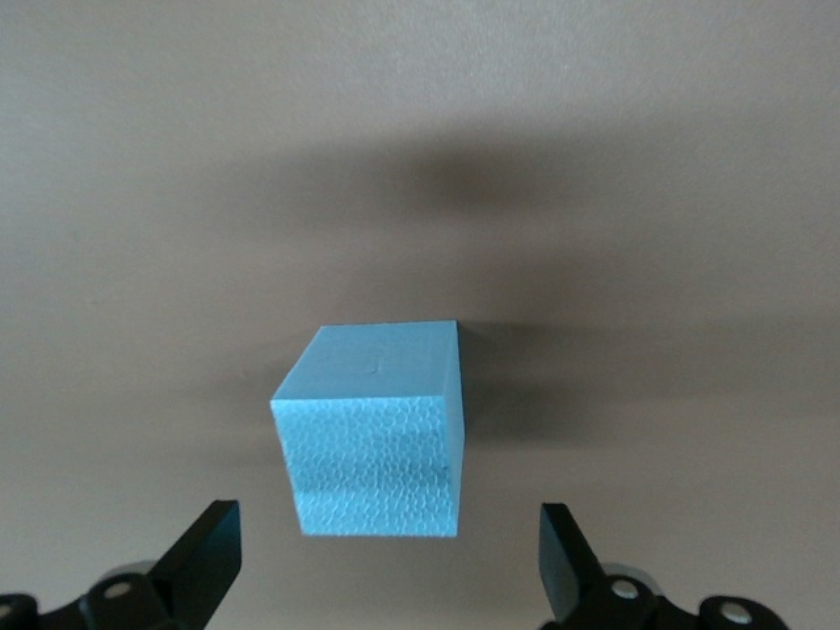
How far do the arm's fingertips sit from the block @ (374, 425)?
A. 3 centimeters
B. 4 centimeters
A
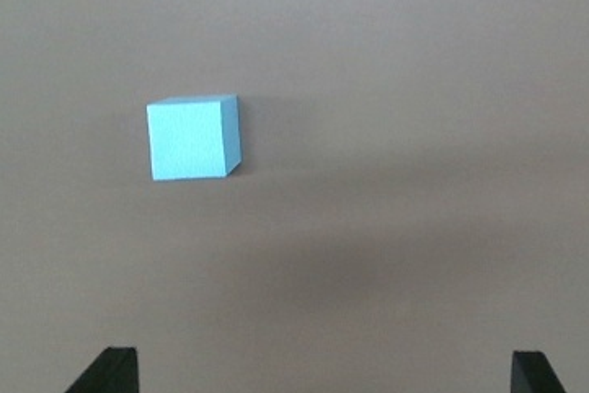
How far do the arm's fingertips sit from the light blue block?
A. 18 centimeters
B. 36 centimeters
B
